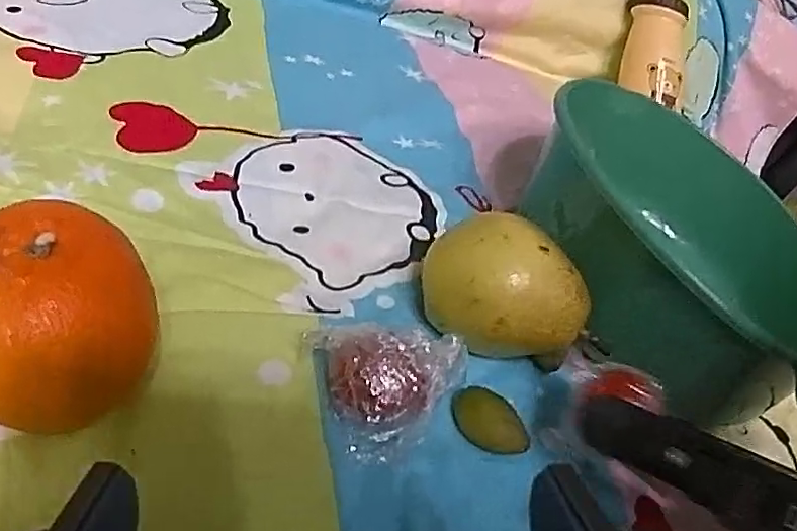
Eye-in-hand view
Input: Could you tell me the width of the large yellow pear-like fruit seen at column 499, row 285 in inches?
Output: around 2.6 in
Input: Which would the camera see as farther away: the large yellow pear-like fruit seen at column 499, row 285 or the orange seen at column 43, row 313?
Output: the large yellow pear-like fruit
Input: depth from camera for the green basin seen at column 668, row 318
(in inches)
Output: around 8.8 in
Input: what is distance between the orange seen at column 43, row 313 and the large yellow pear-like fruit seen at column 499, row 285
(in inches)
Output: around 5.9 in
